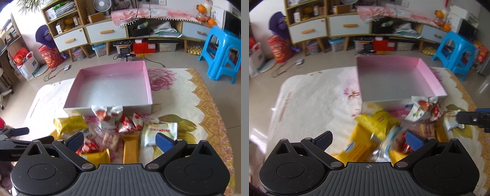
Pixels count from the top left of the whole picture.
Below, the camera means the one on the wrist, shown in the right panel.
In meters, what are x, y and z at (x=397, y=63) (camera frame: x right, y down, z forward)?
(0.104, -0.156, 0.392)

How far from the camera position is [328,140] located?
0.12 m

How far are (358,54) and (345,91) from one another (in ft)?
2.75

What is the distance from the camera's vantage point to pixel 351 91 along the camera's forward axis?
320mm

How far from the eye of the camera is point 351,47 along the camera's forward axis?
109.2 cm

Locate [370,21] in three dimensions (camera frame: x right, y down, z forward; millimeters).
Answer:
(11, -738, 801)

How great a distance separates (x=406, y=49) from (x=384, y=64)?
961mm

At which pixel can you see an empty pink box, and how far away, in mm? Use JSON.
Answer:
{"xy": [426, 72], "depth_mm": 358}

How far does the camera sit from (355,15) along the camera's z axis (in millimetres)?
736

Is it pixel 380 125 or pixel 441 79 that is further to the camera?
pixel 441 79

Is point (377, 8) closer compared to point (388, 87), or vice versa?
point (388, 87)

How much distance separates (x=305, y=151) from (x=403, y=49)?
4.313ft

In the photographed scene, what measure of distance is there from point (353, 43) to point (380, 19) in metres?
0.40

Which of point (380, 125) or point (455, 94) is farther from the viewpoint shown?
point (455, 94)

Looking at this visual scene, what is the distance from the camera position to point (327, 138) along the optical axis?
0.395ft

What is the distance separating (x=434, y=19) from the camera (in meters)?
0.92

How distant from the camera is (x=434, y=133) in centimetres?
22.9

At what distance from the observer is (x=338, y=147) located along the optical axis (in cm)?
22.6
